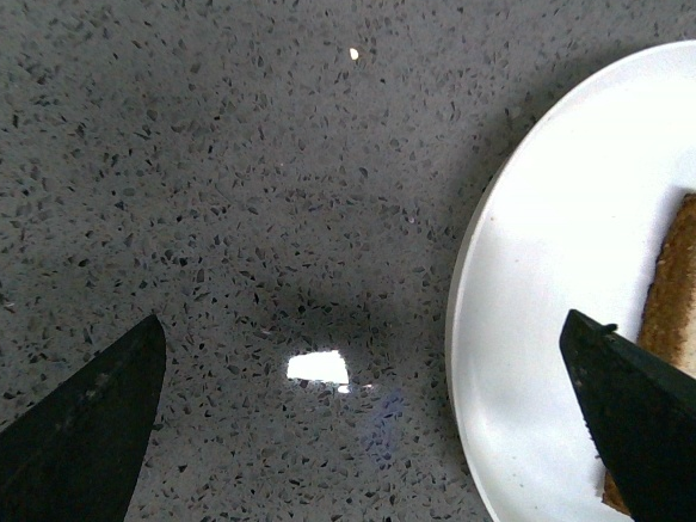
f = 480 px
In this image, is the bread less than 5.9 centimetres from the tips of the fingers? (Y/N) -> N
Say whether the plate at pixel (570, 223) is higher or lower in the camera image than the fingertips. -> higher
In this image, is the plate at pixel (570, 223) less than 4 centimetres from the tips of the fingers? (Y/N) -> N
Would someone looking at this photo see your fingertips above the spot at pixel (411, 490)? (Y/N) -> Y
